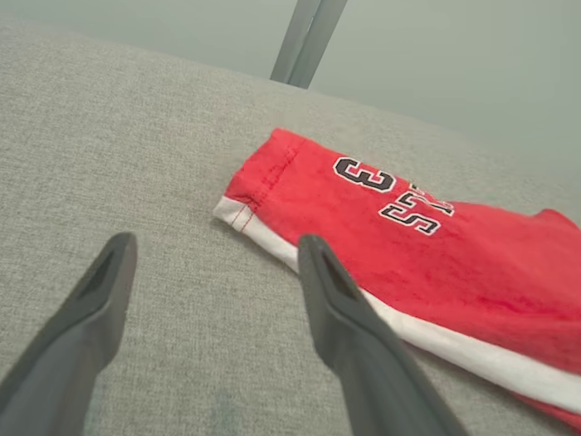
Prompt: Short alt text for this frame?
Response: Gripper over red garment with lettering

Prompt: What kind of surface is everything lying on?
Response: A flat, grey, fabric-textured surface

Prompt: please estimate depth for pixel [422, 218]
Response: 21.8 centimetres

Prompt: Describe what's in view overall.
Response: A red piece of fabric with a white band along one edge and black-and-white characters lies toward the right. Two blurry dark gripper fingers reach in from the bottom, and the left side of the surface is clear. A pale wall or panel with a grey vertical strip is in the background.

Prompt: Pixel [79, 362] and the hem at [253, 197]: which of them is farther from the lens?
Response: the hem at [253, 197]

